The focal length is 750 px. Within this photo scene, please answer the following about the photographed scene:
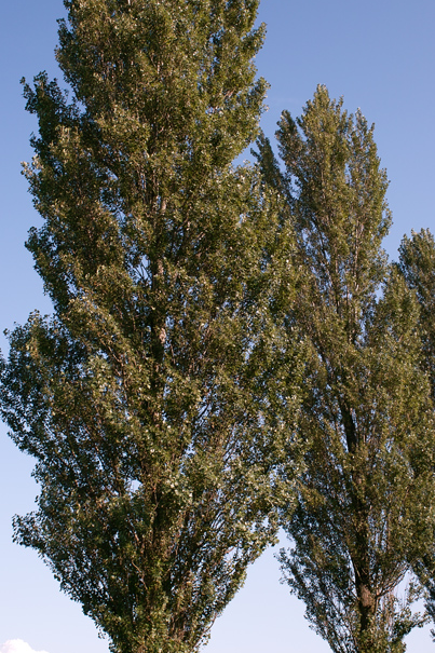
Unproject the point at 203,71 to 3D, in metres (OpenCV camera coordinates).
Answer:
(-0.29, -5.21, 15.34)

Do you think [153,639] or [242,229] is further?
[242,229]

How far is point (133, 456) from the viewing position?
12.6 meters

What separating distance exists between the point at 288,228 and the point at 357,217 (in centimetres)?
639

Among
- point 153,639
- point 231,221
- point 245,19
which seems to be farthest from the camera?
point 245,19

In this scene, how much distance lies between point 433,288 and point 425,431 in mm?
9375

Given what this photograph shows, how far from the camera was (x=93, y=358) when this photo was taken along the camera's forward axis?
12.3 meters

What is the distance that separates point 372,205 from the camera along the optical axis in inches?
804

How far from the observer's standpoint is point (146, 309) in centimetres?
1344

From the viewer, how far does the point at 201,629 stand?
1225cm

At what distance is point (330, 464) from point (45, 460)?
26.4ft

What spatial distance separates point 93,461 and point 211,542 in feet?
7.83

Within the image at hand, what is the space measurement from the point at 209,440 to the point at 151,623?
3111 mm

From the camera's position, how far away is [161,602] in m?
11.7

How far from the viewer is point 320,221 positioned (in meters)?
20.6

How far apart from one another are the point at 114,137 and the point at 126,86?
1.43m

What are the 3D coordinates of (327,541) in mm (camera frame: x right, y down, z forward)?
(2665, 5201, 18284)

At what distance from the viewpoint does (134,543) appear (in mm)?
11995

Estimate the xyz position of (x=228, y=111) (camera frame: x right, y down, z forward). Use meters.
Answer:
(0.21, -4.30, 15.03)

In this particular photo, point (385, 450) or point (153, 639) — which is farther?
point (385, 450)

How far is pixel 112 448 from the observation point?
12.7 meters

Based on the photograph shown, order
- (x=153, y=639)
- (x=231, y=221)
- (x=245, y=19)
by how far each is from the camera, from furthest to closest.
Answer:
(x=245, y=19) → (x=231, y=221) → (x=153, y=639)

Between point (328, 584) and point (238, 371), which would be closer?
point (238, 371)
